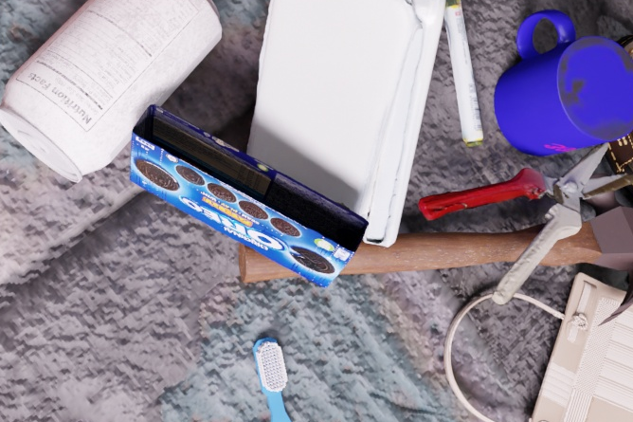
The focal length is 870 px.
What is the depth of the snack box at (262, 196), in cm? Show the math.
Endpoints: (131, 136), (353, 255)
Physical span: about 15.7 cm
Apparent span = sqrt((353 - 131)^2 + (255 - 136)^2) = 252 px
Depth = focal length * physical span / apparent span = 870 * 15.7 / 252 = 54.2 cm
